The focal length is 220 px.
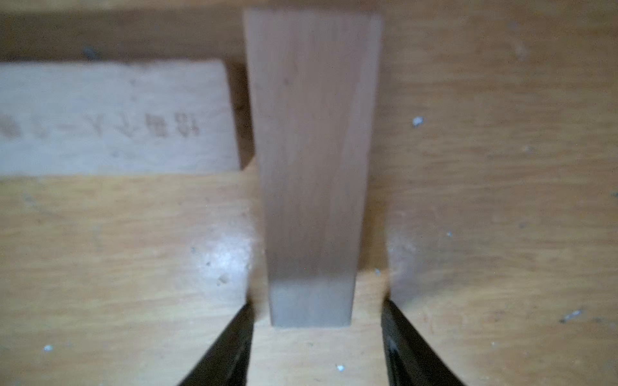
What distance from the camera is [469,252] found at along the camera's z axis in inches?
3.14

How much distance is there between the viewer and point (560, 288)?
8.7 centimetres

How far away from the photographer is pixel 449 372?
0.198 ft

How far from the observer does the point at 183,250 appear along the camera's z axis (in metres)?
0.079

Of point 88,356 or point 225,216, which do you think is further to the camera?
point 88,356

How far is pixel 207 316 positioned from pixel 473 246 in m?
0.109

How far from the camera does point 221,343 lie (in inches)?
2.80

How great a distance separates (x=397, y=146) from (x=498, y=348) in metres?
0.108

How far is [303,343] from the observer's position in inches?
3.84

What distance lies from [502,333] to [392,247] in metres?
0.072

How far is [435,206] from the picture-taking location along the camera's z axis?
73mm

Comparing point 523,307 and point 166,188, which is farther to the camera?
point 523,307

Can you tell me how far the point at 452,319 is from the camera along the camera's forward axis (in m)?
0.093

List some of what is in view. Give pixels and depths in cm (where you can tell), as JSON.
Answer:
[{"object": "pale plank", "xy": [311, 150]}, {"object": "printed plank", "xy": [113, 116], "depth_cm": 5.1}]

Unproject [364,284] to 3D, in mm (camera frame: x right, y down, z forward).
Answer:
(22, 34, 85)

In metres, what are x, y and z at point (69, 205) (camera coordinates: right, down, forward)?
(-0.081, 0.004, 0.073)

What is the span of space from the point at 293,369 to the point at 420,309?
66mm
